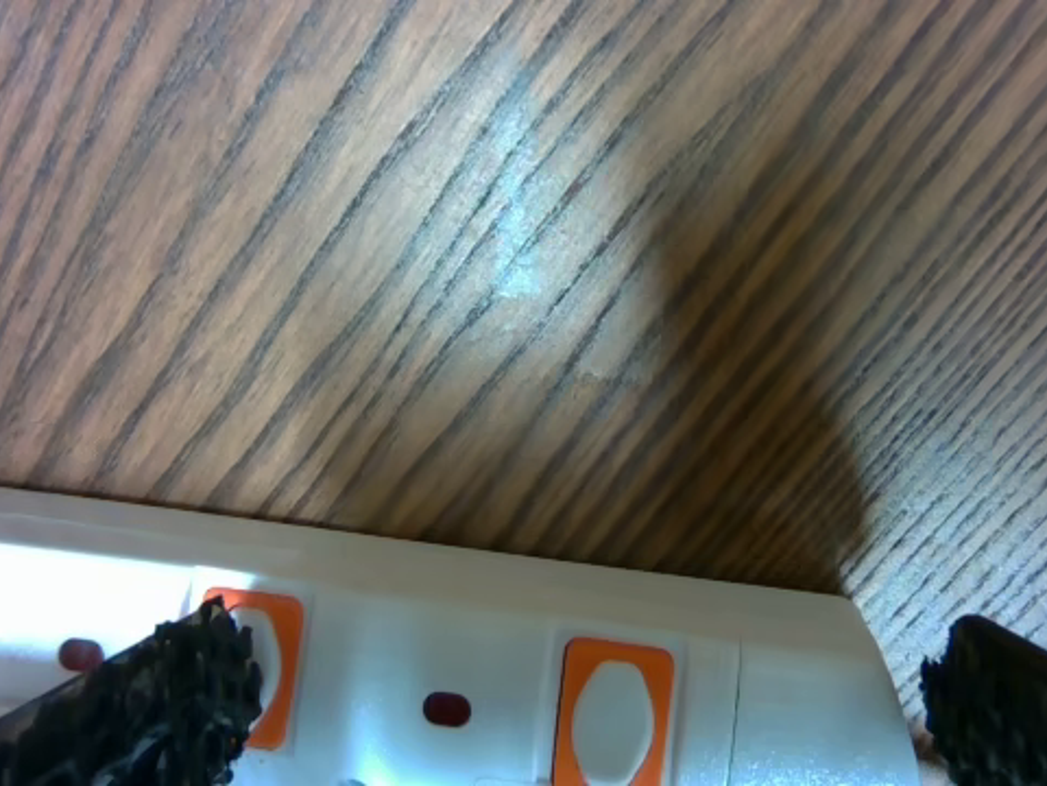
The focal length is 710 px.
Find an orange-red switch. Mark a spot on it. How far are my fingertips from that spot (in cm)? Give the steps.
Where the fingertips would meet: pixel (600, 650), depth ≈ 9.5 cm
Orange-red switch: pixel (616, 704), depth ≈ 9.8 cm
Ahead = object depth − fingertip depth = 9.8 − 9.5 = 0.3 cm
Right of the fingertips ≈ 0.2 cm
Down from the fingertips ≈ 0.9 cm
Straight-line distance = √(ahead² + right² + down²) = √(0.3² + 0.2² + 0.9²) = 1.0 cm
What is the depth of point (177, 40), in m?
0.10
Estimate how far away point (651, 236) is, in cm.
10.5
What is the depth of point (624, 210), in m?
0.10
